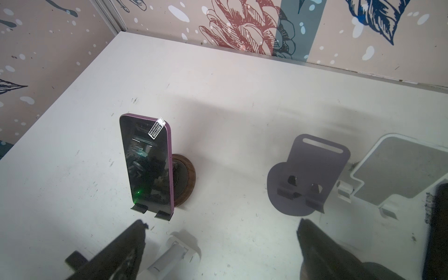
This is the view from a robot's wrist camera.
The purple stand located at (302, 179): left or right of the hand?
right
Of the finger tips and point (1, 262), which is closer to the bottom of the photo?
point (1, 262)
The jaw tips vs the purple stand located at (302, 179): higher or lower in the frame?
lower
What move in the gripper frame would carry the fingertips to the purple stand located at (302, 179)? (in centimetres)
right 10, down 5 and forward 10
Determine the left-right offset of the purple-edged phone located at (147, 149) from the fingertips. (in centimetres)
left 10
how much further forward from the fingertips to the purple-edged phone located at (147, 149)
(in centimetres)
12
